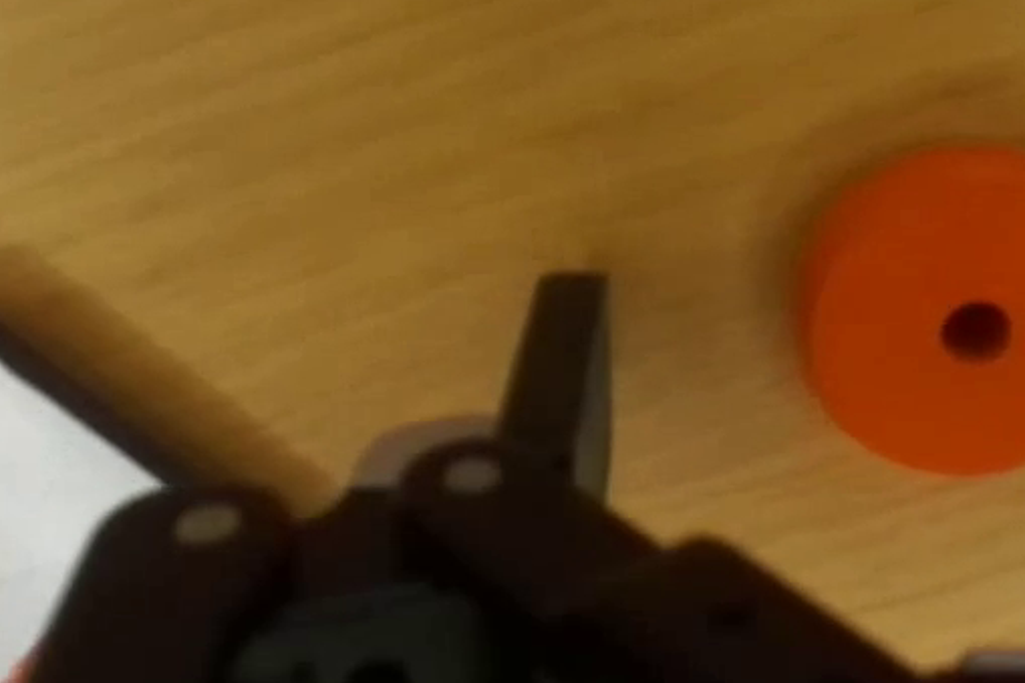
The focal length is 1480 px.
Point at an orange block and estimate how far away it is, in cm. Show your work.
Location: (973, 407)
Opposite edges: (967, 144), (967, 476)
Size in the image = 476 - 144 = 332 px
Actual size ~ 3.8 cm
Depth = focal length * actual size / size in the image = 1480 * 3.8 / 332 = 16.9 cm
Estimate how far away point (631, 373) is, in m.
0.17
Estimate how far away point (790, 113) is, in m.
0.16
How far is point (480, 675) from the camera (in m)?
0.12
